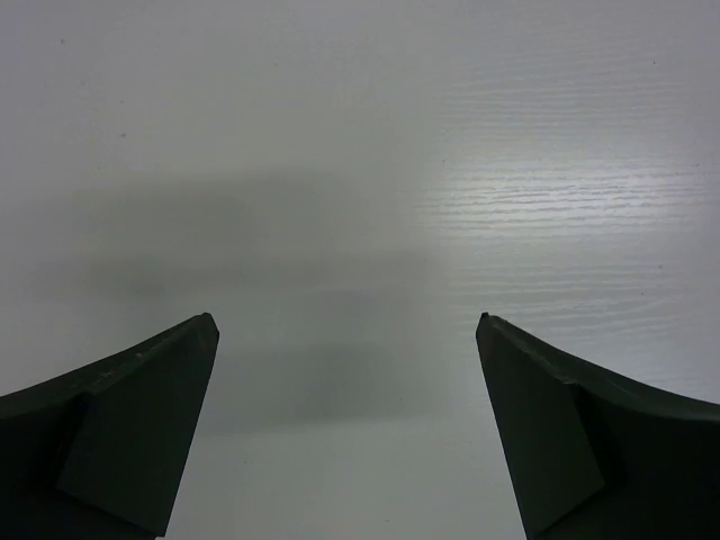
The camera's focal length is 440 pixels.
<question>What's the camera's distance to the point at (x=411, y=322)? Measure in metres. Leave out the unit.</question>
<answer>0.225</answer>
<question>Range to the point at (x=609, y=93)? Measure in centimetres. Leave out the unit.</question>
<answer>20.7</answer>
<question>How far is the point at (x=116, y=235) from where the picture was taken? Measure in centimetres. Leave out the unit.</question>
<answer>22.5</answer>
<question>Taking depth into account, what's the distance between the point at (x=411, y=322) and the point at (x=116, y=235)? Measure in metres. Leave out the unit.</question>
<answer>0.158</answer>
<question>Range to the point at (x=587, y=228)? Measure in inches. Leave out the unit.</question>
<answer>8.5</answer>
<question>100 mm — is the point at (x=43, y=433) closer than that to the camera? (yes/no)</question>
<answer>yes</answer>
